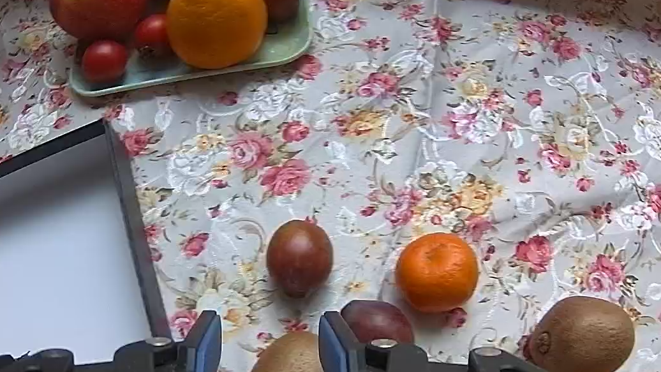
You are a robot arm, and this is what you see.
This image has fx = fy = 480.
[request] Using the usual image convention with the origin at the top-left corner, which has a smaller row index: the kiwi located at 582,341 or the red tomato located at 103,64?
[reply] The red tomato.
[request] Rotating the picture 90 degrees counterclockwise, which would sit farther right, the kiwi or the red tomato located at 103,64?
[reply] The kiwi.
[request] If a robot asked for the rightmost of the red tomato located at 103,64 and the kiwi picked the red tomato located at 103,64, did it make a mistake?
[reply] Yes.
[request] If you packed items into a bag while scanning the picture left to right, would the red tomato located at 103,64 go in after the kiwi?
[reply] No.
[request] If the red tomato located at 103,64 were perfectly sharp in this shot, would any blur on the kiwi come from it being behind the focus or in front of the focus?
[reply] In front of the focus.
